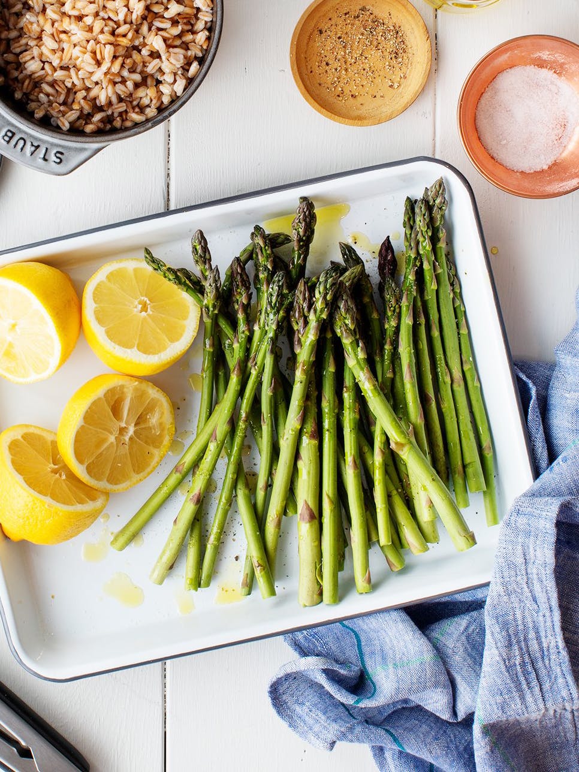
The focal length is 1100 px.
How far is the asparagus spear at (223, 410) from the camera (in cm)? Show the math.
Edges: (244, 267), (162, 581)
Actual span ≈ 17.5 cm
Span in the image = √((244 - 162)² + (581 - 267)²) = 325 px
Distance from the camera = focal length · actual span / span in the image = 1100 · 17.5 / 325 = 59.2 cm
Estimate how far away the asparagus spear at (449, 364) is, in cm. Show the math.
Edges: (423, 194), (466, 503)
Actual span ≈ 17.0 cm
Span in the image = √((466 - 423)² + (503 - 194)²) = 312 px
Distance from the camera = focal length · actual span / span in the image = 1100 · 17.0 / 312 = 59.9 cm
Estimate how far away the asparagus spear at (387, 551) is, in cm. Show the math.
Edges: (338, 454), (403, 568)
Actual span ≈ 7.2 cm
Span in the image = √((403 - 338)² + (568 - 454)²) = 131 px
Distance from the camera = focal length · actual span / span in the image = 1100 · 7.2 / 131 = 60.5 cm
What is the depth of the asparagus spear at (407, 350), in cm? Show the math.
Edges: (405, 206), (426, 541)
Actual span ≈ 18.0 cm
Span in the image = √((426 - 405)² + (541 - 206)²) = 336 px
Distance from the camera = focal length · actual span / span in the image = 1100 · 18.0 / 336 = 58.9 cm
